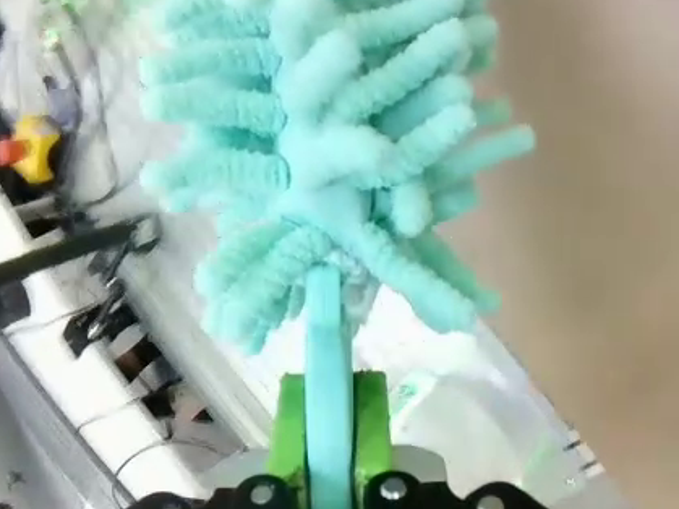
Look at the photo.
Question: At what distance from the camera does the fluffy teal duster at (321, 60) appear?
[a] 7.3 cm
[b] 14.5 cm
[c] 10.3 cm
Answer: [c]

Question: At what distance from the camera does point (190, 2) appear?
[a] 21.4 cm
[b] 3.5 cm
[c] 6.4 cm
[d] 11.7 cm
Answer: [d]

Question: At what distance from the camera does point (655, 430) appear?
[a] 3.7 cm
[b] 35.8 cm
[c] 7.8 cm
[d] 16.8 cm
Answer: [b]

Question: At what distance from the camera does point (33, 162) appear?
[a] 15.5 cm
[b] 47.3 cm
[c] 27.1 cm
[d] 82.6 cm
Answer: [d]

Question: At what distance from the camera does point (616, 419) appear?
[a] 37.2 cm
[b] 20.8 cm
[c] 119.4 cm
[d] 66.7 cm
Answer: [a]

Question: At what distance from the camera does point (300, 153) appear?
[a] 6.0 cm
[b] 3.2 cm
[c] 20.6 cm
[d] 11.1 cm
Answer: [d]

